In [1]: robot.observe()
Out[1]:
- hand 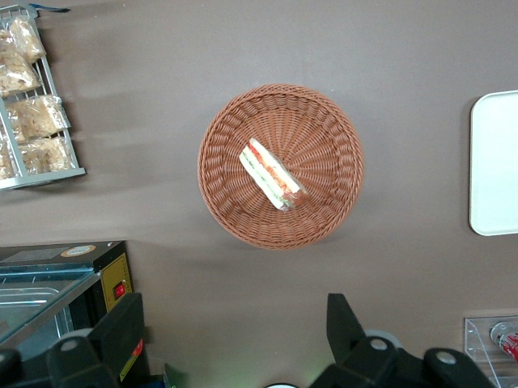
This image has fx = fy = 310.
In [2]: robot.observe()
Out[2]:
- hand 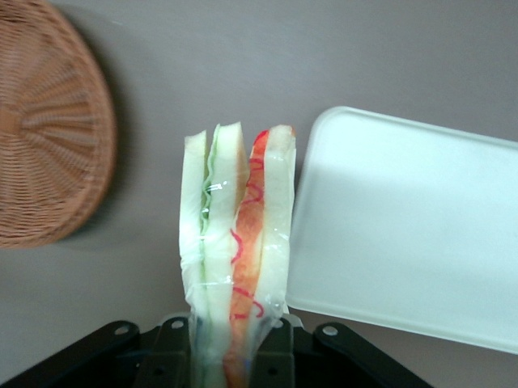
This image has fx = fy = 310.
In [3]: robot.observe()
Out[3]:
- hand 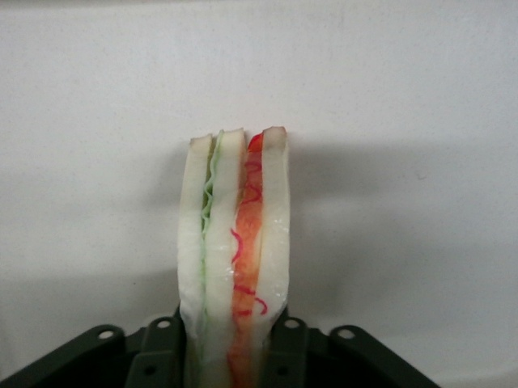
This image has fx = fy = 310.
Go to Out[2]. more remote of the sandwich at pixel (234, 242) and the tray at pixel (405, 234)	tray
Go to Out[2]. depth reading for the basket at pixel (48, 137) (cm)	37
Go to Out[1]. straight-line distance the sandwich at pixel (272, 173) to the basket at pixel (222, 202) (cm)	13
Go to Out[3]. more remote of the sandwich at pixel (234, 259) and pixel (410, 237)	pixel (410, 237)
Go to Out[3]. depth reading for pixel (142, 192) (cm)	18
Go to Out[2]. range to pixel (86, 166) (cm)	38
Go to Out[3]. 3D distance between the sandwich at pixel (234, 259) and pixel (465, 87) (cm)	16
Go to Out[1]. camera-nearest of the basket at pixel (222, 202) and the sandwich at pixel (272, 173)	sandwich
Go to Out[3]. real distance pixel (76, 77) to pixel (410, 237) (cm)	21
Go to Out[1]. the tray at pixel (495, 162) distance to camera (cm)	58
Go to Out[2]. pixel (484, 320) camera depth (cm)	42
